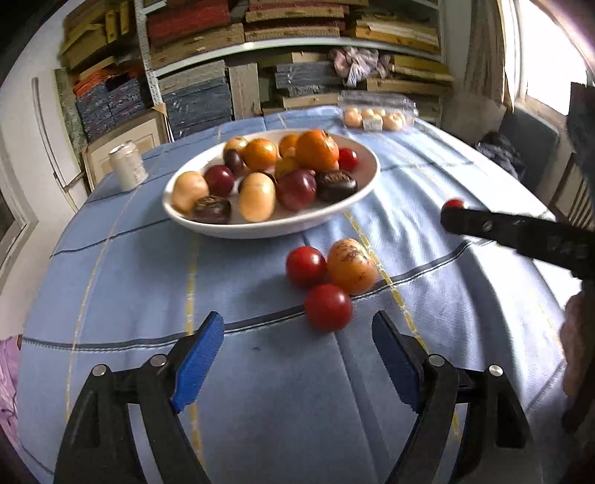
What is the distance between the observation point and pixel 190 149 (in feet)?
1.426

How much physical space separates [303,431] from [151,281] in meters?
0.184

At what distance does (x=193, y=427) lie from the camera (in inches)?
4.02

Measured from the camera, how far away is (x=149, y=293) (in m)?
0.176

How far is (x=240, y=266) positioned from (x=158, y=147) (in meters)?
0.556

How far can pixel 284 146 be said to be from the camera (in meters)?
0.285

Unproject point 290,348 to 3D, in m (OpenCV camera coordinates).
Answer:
(-0.005, 0.062, 0.140)

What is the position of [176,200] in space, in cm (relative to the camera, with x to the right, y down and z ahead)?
(-12.8, -5.5, 21.1)

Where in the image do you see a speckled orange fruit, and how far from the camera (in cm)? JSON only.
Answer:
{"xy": [351, 265], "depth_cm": 14.3}

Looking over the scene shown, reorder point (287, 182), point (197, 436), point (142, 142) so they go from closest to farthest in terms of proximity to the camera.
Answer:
point (197, 436) → point (287, 182) → point (142, 142)

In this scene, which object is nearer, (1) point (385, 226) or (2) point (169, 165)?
(1) point (385, 226)

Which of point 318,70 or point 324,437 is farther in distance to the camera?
point 318,70

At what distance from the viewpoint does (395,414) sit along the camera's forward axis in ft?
0.335

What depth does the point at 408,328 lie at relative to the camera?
14.0 centimetres

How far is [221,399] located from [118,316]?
13.3 cm

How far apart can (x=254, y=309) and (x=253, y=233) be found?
5.8cm

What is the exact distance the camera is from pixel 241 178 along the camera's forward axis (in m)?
0.269

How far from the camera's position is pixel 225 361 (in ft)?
0.444
